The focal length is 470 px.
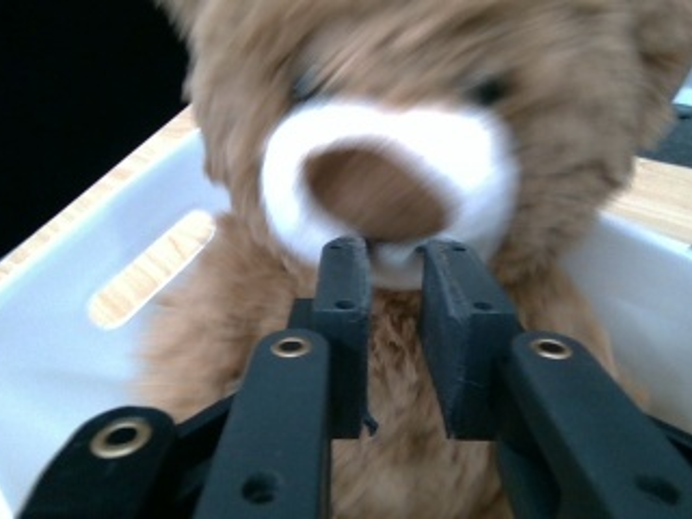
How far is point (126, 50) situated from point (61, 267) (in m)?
1.089

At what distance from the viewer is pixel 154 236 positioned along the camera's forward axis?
0.254 meters

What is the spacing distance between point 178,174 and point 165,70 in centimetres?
111.2

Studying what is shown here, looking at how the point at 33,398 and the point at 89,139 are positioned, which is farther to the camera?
the point at 89,139

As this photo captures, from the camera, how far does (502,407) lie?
3.11 inches

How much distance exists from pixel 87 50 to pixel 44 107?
15.7cm

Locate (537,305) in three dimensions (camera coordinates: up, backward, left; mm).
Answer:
(-17, -166, -68)

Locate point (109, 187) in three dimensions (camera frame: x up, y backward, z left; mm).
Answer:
(77, -504, 252)

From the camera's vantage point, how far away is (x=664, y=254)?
0.157m

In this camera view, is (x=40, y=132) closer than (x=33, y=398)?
No

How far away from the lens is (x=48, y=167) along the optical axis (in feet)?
3.504

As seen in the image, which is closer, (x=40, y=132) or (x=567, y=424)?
(x=567, y=424)

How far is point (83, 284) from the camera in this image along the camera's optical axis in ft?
0.751

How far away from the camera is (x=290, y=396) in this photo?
64 millimetres

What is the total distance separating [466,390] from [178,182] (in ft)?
0.692

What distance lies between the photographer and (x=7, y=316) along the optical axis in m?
0.202

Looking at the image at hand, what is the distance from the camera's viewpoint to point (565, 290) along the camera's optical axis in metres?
0.169
